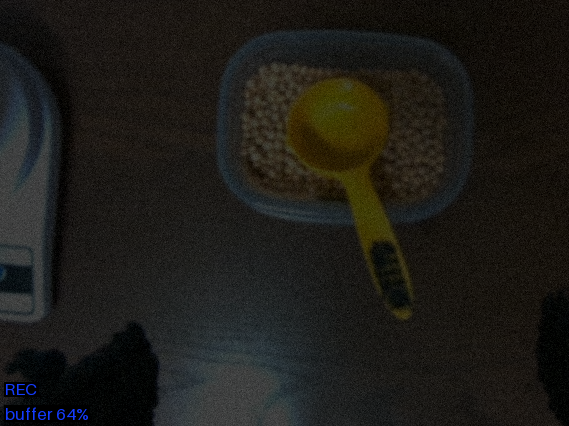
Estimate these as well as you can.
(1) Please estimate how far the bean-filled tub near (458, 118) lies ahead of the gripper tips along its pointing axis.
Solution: Roughly 0.175 meters.
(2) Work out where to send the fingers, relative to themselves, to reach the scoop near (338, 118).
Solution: Roughly 0.003 meters right, 0.021 meters up and 0.186 meters forward.
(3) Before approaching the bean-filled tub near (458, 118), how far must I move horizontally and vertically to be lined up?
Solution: Move 0.079 meters right and 0.023 meters up to align with the bean-filled tub near (458, 118).
